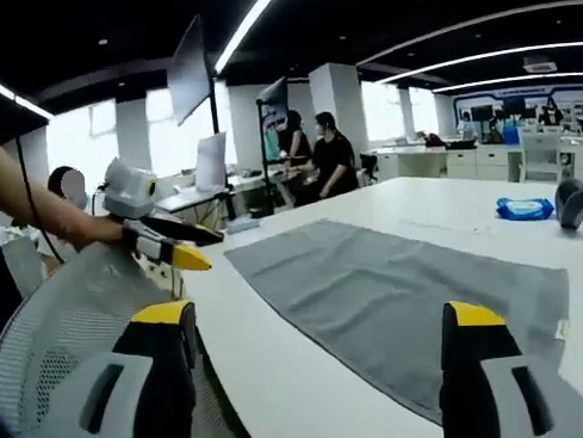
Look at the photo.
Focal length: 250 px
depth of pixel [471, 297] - 28 cm
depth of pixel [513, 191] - 65 cm
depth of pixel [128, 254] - 32 cm
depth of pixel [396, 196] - 93 cm
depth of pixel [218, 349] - 31 cm
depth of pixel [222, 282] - 51 cm
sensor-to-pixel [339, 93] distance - 440 cm
